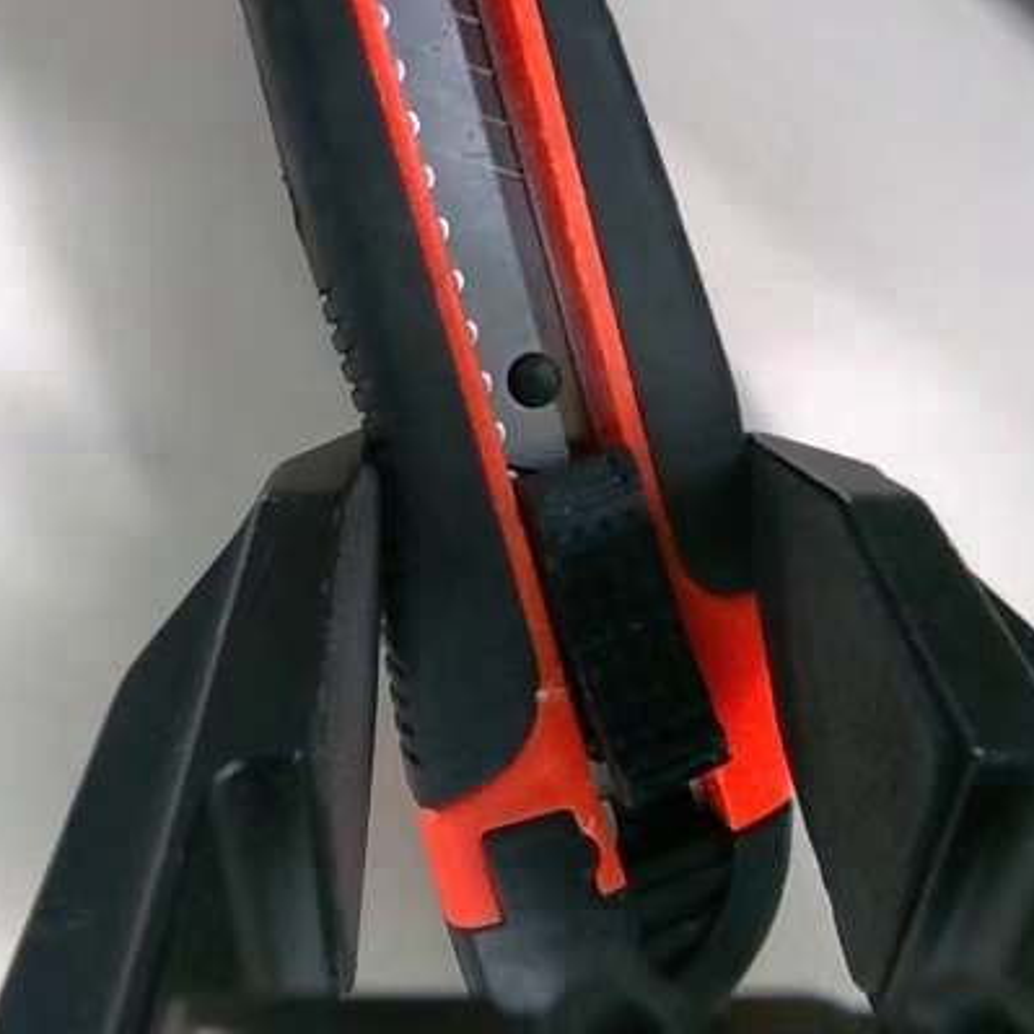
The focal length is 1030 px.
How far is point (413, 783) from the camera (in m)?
0.090
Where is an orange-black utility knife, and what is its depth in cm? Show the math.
Location: (485, 206)
Edges: (363, 413), (715, 337)
Apparent size = √((715 − 363)² + (413 − 337)²) = 360 px
Actual size ≈ 3.3 cm
Depth = focal length × actual size ÷ apparent size = 1030 × 3.3 ÷ 360 = 9.4 cm
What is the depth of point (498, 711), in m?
0.089
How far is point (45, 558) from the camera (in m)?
0.104
